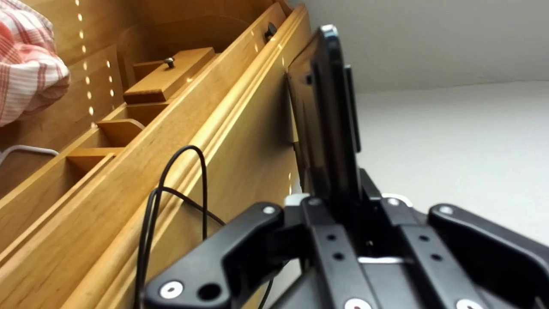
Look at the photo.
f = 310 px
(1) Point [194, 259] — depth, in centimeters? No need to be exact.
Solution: about 9 cm
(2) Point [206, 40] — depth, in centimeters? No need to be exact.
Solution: about 78 cm
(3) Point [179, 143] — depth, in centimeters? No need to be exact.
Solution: about 33 cm
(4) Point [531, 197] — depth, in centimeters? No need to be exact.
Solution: about 49 cm
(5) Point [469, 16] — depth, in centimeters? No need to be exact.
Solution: about 70 cm
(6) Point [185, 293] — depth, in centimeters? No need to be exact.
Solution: about 8 cm
